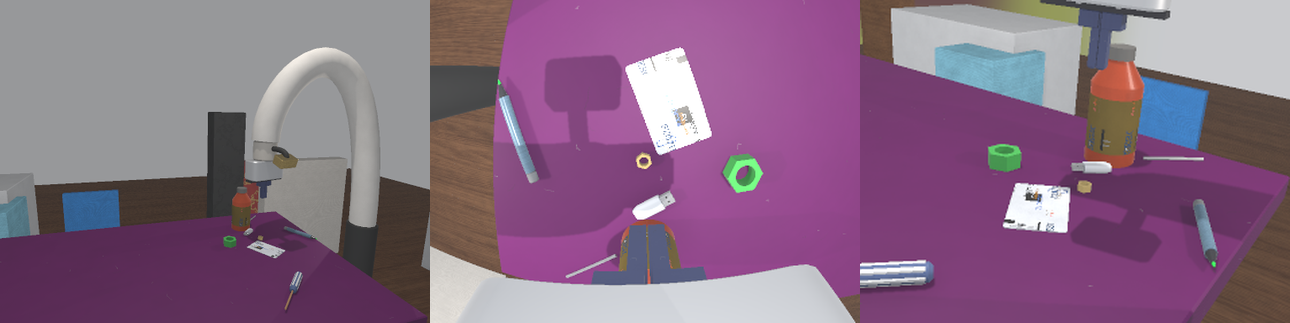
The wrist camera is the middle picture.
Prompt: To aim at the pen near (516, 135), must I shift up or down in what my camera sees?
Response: up

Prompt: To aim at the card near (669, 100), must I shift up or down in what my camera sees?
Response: up

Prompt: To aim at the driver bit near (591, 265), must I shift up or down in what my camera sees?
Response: down

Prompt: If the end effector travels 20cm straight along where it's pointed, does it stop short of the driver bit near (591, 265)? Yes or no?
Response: No.

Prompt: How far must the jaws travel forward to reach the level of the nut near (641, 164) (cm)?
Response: 11.6

